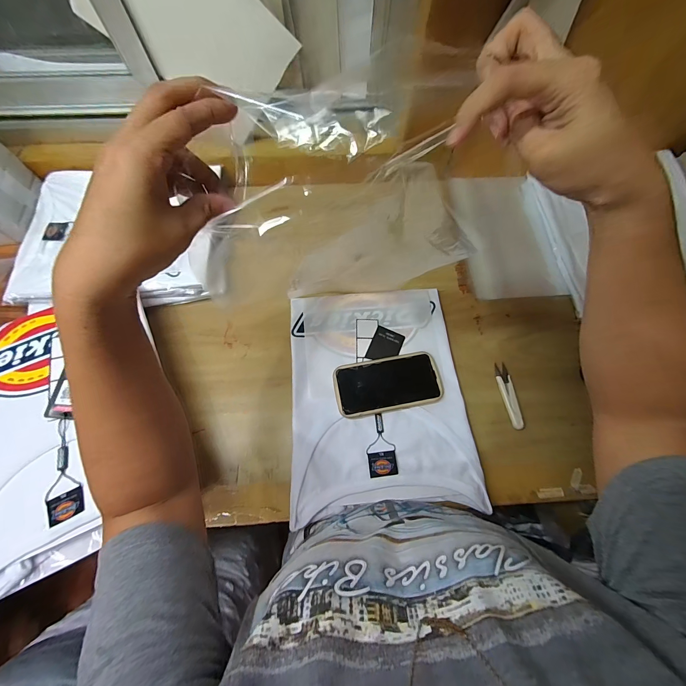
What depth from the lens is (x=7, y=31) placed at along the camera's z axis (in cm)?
51.8

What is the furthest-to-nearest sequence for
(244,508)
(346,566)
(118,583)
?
1. (244,508)
2. (346,566)
3. (118,583)

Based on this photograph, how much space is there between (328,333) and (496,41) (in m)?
0.380

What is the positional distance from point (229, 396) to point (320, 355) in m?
0.156

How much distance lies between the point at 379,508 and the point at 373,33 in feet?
2.197

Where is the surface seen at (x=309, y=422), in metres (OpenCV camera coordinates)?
(-0.049, 0.116, 0.447)

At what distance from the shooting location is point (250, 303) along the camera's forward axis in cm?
52.6

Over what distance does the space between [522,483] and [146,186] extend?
54.4 centimetres

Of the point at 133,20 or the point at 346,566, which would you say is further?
the point at 133,20

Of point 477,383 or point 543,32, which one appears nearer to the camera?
point 543,32

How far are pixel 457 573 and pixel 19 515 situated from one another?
1.719 feet

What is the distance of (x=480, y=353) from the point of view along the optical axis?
50.3 cm

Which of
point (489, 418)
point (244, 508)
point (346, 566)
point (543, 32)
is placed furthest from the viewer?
point (489, 418)

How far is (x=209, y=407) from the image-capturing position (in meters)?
0.471

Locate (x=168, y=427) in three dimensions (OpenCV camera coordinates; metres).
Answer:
(-0.139, 0.067, 0.243)

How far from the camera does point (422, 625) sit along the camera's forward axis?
20.2 centimetres

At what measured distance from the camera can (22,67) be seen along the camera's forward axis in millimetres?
525

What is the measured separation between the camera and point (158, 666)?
0.168 metres

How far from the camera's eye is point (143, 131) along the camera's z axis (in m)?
0.158

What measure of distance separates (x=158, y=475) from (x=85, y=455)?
5.0 cm

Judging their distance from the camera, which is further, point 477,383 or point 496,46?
point 477,383

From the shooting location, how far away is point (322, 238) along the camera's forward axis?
19.20 inches

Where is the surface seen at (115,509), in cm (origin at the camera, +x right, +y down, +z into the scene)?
(-16.9, 12.4, 22.7)
